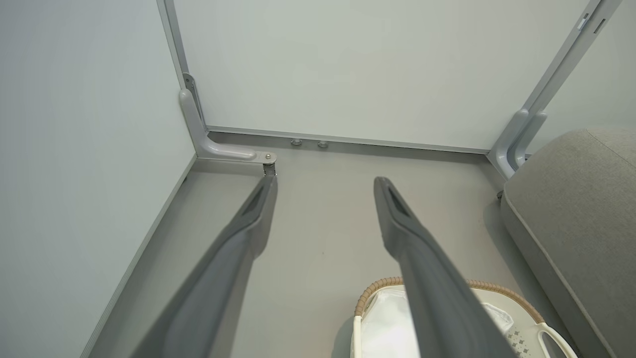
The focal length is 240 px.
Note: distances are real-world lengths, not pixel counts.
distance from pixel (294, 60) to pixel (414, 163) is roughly 55.5 cm
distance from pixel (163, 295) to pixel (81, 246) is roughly 22.5 cm
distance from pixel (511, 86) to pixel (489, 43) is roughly 16.5 cm
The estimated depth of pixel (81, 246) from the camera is 32.7 cm.
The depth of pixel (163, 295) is 50.0 cm.
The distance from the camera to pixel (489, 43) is 61.0 cm.
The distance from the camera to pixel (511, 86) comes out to 68.9 cm.
